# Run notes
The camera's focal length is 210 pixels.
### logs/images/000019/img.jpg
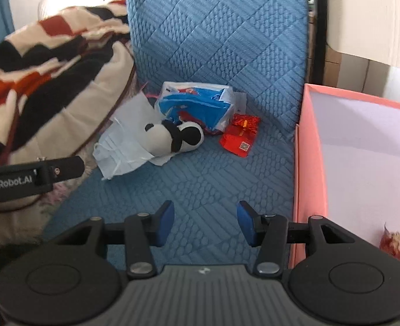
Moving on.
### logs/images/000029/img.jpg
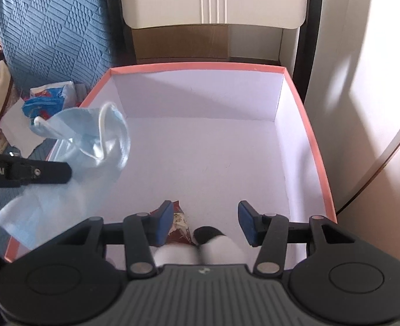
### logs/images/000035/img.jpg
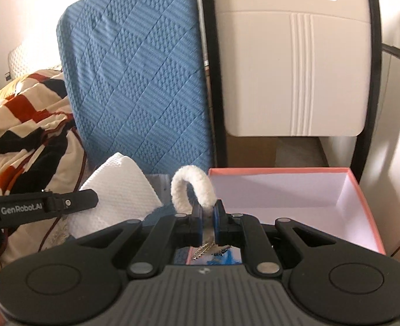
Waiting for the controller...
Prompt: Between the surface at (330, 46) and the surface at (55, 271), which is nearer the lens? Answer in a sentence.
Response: Pretty sure it's the surface at (55, 271).

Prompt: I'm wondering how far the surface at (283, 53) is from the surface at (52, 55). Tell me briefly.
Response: Estimated: 65 inches.

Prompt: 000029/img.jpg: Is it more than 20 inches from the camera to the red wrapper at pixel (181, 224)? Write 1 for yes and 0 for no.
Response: 0

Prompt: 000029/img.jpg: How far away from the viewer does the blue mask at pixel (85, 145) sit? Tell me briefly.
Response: 6 inches or so.

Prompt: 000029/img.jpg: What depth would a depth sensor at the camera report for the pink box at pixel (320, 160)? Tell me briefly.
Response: Close to 8 inches.

